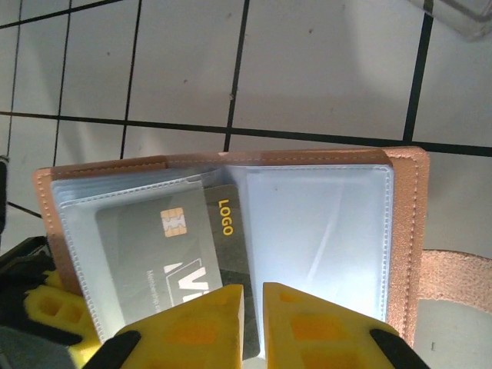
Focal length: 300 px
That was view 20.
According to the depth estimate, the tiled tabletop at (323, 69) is 15.9 centimetres from the camera.
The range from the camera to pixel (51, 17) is 30.0 centimetres.
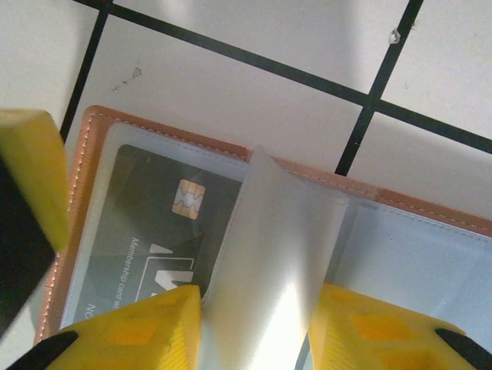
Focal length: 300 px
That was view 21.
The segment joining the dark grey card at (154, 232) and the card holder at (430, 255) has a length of 9.2 centimetres.
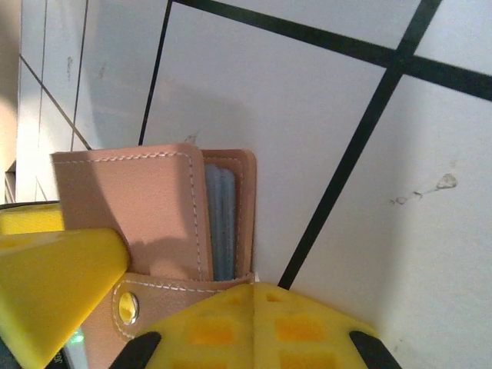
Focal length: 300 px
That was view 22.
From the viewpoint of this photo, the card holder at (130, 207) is 9.9 centimetres away.
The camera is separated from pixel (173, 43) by 12.4 centimetres.
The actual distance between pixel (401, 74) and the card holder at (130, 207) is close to 8.4 centimetres.
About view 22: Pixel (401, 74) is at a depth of 6.4 centimetres.
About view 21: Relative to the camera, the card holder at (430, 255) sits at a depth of 9.5 centimetres.
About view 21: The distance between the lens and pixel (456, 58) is 9.1 centimetres.
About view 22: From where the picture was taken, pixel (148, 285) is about 10.0 centimetres away.
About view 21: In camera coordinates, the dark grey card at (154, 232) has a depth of 10.8 centimetres.
